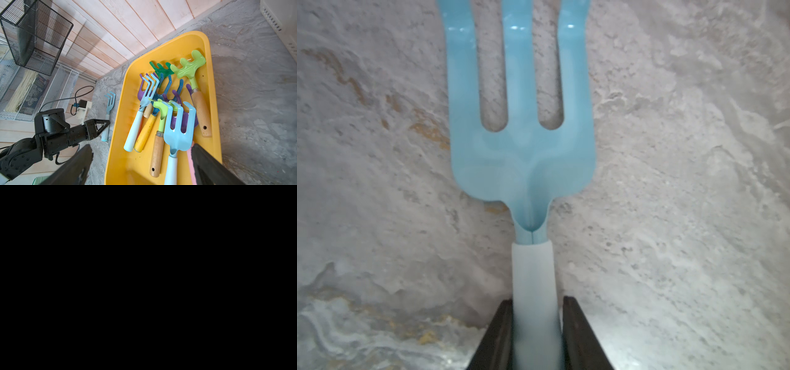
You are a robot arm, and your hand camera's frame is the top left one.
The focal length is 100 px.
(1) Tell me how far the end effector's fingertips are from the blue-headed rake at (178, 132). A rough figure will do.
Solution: around 14cm
